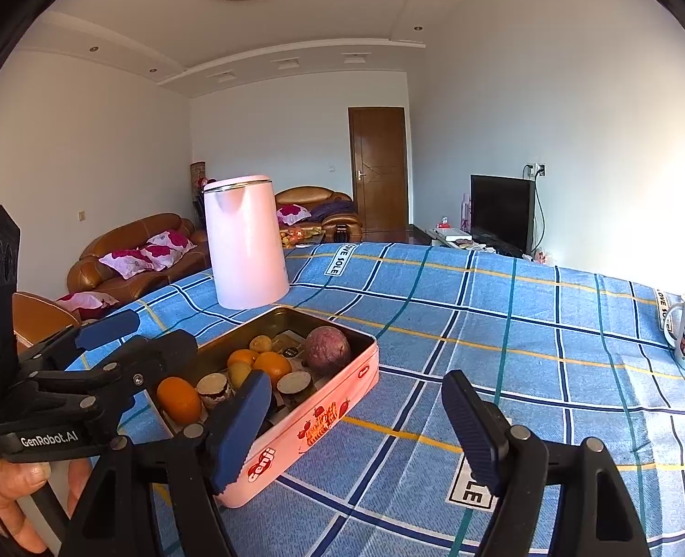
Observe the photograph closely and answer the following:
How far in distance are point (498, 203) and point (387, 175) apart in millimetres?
2907

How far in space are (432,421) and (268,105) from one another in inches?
184.10

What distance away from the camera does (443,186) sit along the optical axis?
119.56 inches

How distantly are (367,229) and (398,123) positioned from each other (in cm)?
185.5

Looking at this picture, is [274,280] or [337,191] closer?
[274,280]

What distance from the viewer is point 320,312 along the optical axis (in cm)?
42.3

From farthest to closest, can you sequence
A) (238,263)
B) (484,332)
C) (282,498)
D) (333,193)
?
(333,193), (238,263), (484,332), (282,498)

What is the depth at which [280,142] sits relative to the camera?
12.913 ft

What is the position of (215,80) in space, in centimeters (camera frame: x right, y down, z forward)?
(-193.7, -301.0, 319.0)

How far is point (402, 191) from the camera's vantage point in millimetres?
4391

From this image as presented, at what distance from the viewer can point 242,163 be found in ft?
13.12

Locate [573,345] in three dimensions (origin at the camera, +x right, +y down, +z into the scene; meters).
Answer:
(0.301, 0.081, 0.272)

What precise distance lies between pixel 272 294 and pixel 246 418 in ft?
1.32

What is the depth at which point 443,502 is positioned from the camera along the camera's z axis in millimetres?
138

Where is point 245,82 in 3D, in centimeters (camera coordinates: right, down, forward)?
(-155.9, -311.9, 351.3)

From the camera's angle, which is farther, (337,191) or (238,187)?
(337,191)

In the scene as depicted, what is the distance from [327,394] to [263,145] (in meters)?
4.47

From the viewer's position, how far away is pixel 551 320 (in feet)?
1.05

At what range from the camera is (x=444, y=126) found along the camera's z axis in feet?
8.88

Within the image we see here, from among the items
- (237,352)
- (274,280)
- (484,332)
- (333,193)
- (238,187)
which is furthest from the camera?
(333,193)

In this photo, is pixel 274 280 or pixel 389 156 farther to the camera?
pixel 389 156

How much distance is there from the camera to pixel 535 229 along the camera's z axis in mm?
1460

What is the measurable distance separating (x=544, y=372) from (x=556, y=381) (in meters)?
0.02
